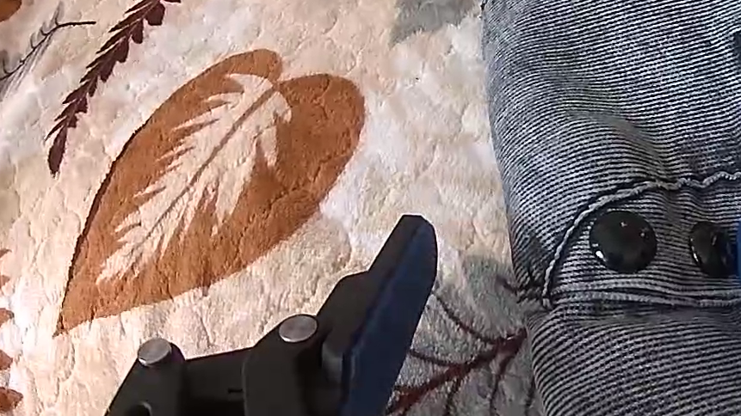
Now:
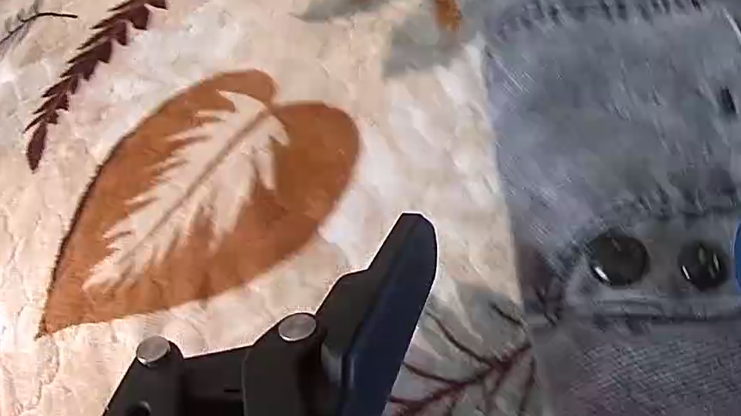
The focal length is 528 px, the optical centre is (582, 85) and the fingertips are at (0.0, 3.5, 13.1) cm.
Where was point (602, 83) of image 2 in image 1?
[601, 36]
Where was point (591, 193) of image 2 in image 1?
[591, 163]
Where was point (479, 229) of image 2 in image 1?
[486, 193]
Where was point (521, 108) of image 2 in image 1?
[513, 67]
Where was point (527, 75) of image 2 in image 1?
[518, 29]
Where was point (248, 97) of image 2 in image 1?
[255, 77]
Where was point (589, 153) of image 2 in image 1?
[588, 117]
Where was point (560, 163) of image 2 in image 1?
[556, 129]
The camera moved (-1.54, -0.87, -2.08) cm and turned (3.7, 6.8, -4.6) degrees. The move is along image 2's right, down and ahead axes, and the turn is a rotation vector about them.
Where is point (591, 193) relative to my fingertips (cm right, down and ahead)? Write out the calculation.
Match in image 1: (591, 163)
Lens distortion: small
Corrected for the turn = (591, 163) rotated by (-3.7, -6.8, 4.6) degrees = (520, 197)
Shift in x = 520 − 591 = -71 px
Pixels from centre = 520 − 582 = -62 px
Depth = (focal length × move right − pixels from centre × move ahead) ÷ shift = (528 × (-1.54) − (-62) × (-2.08)) ÷ (-71) = (-813.12 − 128.96) ÷ (-71) = -942.08 ÷ (-71) = 13.3 cm
Right of the camera = (x − centre x) × depth ÷ focal length = (591 − 582) × 13.3 ÷ 528 = 0.2 cm
Down from the camera = (y − centre y) × depth ÷ focal length = (193 − 85) × 13.3 ÷ 528 = 2.7 cm
From the fingertips = (right, down, depth) − fingertips = (0.2, 2.7, 13.3) − (0.0, 3.5, 13.1) = (0.2, -0.8, 0.2) cm
Would the fingertips close on that exact spot? yes
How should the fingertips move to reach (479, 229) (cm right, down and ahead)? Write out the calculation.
Match in image 1: (486, 193)
Lens distortion: small
Corrected for the turn = (486, 193) rotated by (-3.7, -6.8, 4.6) degrees = (407, 222)
Shift in x = 407 − 479 = -72 px
Pixels from centre = 407 − 582 = -175 px
Depth = (focal length × move right − pixels from centre × move ahead) ÷ shift = (528 × (-1.54) − (-175) × (-2.08)) ÷ (-72) = (-813.12 − 364) ÷ (-72) = -1177.12 ÷ (-72) = 16.3 cm
Right of the camera ≈ -3.3 cm
Down from the camera ≈ 4.6 cm
From the fingertips = (right, down, depth) − fingertips = (-3.3, 4.6, 16.3) − (0.0, 3.5, 13.1) = (-3.3, 1.1, 3.2) cm
Would the fingertips close on that exact spot? no
